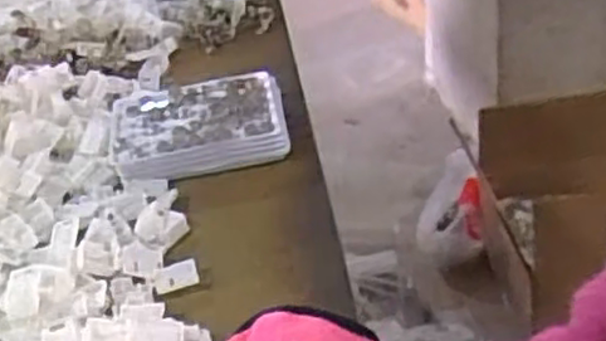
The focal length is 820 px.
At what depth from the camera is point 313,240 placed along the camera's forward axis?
21.97 inches

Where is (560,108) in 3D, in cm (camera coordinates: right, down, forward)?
(42.0, -10.4, 141.8)

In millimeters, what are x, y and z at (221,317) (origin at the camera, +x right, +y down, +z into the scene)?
(-51, 91, 514)

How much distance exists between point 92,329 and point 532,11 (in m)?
1.493

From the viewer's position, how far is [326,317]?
43.5 cm

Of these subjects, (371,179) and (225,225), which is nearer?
(225,225)

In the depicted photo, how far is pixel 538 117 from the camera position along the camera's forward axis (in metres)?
1.427

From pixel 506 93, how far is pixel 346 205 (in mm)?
439

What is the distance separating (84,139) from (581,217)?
2.756 ft

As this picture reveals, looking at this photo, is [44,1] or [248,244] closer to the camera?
[248,244]

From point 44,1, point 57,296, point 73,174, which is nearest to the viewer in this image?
point 57,296

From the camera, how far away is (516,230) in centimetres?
145.0

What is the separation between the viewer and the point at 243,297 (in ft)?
1.723

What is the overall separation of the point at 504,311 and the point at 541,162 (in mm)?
262

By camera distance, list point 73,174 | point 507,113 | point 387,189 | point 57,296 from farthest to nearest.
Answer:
point 387,189
point 507,113
point 73,174
point 57,296

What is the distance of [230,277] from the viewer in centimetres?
53.3

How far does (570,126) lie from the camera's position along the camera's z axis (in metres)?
1.440

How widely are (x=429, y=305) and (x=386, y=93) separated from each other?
0.831 m

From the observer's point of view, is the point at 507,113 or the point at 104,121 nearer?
the point at 104,121

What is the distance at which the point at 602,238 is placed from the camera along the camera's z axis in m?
1.264

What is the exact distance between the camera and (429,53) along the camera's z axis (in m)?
2.054

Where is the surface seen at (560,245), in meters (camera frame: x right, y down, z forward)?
(0.370, 0.108, 1.262)

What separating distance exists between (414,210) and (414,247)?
192mm
